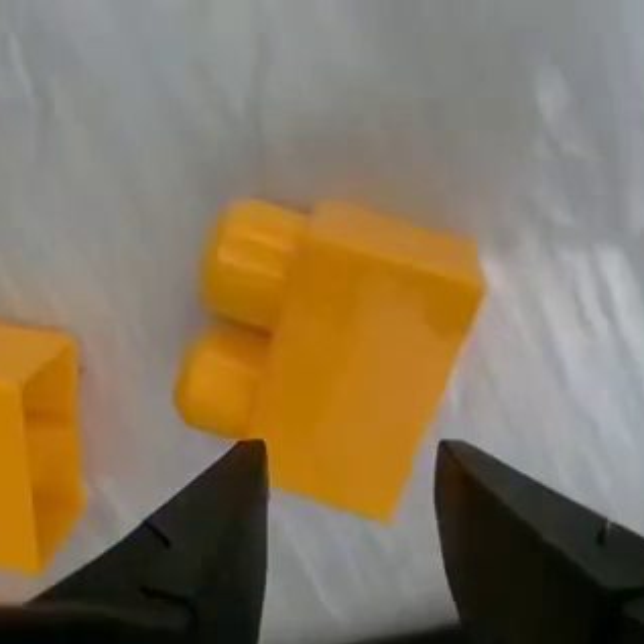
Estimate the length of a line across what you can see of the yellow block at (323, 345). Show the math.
True span ≈ 5.7 cm
Edges: (208, 304), (443, 388)
Span in the image = √((443 − 208)² + (388 − 304)²) = 250 px
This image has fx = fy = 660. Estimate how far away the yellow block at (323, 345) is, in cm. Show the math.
Distance from the camera = focal length × true span / span in the image = 660 × 5.7 / 250 = 15.0 cm
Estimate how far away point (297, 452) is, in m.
0.160
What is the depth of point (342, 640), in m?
0.228
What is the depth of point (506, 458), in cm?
18.5
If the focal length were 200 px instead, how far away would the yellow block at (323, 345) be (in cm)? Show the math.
Distance from the camera = focal length × true span / span in the image = 200 × 5.7 / 250 = 4.6 cm
